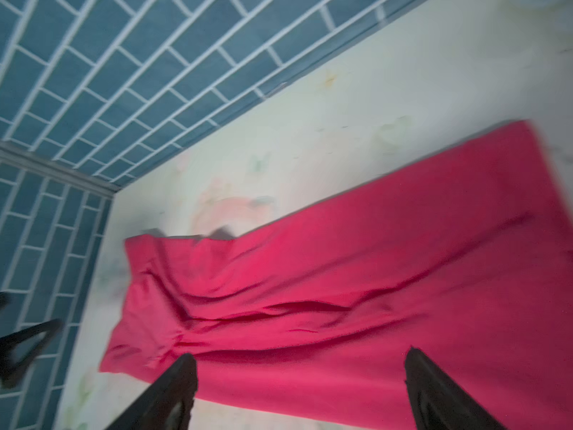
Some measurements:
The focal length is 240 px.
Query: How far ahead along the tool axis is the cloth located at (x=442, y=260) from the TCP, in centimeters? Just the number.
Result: 10
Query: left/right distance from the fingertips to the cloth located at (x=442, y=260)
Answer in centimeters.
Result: 12 to the right
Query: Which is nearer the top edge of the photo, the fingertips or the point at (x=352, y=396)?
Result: the fingertips
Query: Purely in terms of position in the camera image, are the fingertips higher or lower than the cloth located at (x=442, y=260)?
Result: lower
